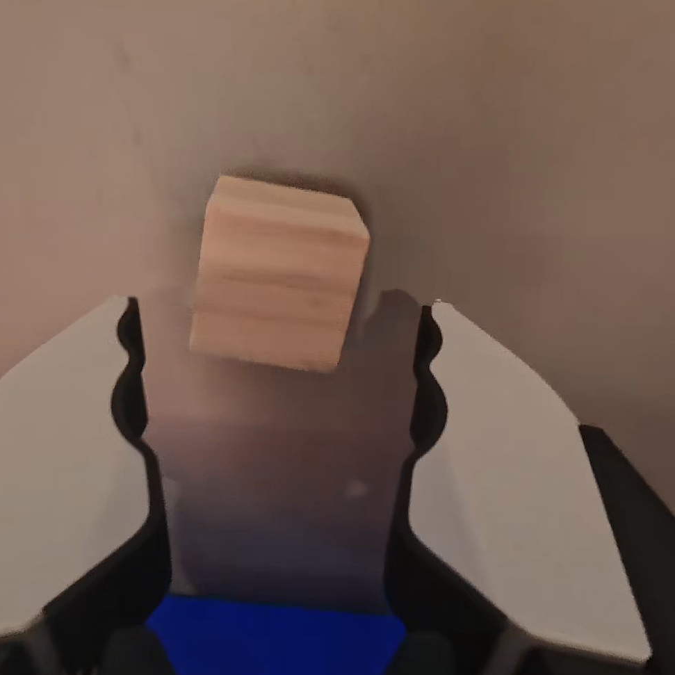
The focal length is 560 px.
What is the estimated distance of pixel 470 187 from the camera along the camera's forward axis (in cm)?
17.1

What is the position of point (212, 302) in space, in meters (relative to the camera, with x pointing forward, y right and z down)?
(0.136, -0.032, -0.009)

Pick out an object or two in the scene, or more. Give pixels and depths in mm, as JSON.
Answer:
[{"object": "cube", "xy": [276, 277], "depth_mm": 135}]

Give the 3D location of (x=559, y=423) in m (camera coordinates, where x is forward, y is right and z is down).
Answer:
(0.093, 0.035, 0.014)

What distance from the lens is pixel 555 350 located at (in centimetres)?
20.0

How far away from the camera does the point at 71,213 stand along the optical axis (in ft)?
0.527

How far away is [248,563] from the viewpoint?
0.232 m

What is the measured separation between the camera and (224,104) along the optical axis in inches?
6.02

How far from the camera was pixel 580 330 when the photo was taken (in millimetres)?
198

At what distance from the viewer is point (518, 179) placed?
0.172 m

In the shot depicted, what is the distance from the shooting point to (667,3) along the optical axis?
0.155m
